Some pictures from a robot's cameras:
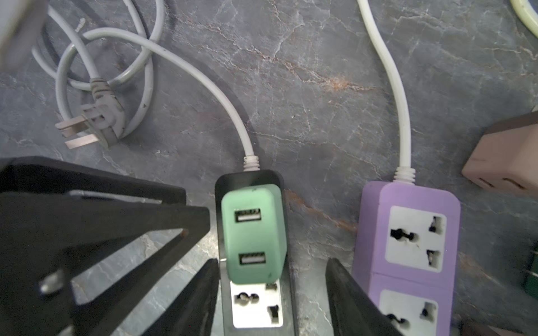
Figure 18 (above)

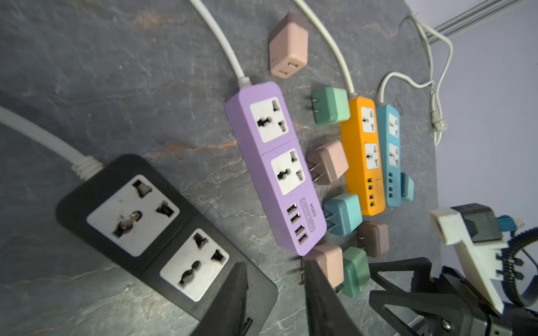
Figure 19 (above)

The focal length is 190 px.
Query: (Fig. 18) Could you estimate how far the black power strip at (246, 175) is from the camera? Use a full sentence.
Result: The black power strip at (246, 175) has a depth from the camera of 13.6cm.
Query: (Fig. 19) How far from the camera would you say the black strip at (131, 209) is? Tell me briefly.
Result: The black strip at (131, 209) sits 11.4cm from the camera.
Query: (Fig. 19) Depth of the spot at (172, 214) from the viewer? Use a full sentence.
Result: Seen from the camera, the spot at (172, 214) lies at a depth of 12.5cm.
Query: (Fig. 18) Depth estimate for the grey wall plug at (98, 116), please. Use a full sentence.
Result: Judging by eye, the grey wall plug at (98, 116) is 14.9cm from the camera.
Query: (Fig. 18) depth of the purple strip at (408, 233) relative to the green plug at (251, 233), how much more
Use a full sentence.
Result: Along the optical axis, the purple strip at (408, 233) is offset behind the green plug at (251, 233) by 3.4cm.
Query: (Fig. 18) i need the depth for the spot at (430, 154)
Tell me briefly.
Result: The spot at (430, 154) is at a depth of 15.2cm.
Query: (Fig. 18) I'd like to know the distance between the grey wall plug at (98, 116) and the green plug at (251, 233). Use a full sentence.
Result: The distance from the grey wall plug at (98, 116) to the green plug at (251, 233) is 15.6cm.
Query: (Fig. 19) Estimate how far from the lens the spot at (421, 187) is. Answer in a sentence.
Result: The distance from the camera to the spot at (421, 187) comes out to 45.7cm.
